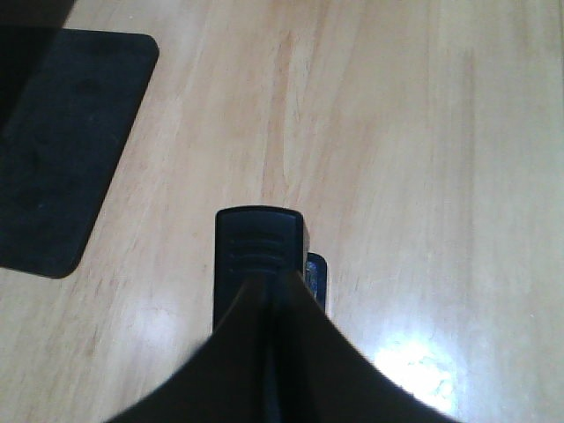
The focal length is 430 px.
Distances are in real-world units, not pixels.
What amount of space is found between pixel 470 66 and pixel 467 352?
0.17 metres

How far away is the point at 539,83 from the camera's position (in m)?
0.26

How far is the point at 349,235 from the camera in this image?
23.7cm

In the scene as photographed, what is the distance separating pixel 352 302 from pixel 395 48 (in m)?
0.17

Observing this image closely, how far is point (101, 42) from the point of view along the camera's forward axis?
0.33 meters

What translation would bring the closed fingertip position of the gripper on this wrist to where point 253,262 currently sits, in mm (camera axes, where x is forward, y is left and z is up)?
(37, 7, 4)

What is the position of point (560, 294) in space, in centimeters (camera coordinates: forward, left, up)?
(20.6, -13.7, -4.9)

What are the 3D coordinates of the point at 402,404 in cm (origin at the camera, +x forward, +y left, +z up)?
(6.0, -1.8, -3.0)

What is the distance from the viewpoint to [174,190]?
27.0cm

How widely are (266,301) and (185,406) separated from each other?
0.04 metres

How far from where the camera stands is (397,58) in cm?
28.2

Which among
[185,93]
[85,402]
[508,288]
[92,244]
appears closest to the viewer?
[508,288]

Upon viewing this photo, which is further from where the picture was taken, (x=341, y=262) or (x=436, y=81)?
(x=436, y=81)

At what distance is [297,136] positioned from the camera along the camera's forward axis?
0.886 ft

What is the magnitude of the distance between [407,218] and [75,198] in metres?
0.20

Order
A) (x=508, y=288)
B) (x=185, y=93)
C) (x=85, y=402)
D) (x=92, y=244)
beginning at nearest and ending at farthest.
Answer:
(x=508, y=288)
(x=85, y=402)
(x=92, y=244)
(x=185, y=93)

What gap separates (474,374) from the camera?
7.80 inches

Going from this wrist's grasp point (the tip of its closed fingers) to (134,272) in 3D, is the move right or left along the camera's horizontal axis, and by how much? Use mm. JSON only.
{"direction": "left", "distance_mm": 81}

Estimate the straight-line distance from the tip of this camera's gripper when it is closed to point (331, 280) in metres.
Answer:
0.11

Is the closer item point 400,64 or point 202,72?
point 400,64

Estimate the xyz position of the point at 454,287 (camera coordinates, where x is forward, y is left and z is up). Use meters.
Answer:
(0.216, -0.091, -0.048)

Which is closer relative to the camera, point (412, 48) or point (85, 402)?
point (85, 402)

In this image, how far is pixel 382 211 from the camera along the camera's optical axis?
23.9 centimetres

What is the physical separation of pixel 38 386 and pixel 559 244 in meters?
0.28

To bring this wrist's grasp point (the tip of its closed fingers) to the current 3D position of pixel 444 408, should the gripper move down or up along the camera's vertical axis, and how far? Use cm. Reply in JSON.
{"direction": "down", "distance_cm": 6.7}

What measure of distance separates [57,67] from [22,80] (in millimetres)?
29

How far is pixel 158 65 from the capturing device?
0.32 m
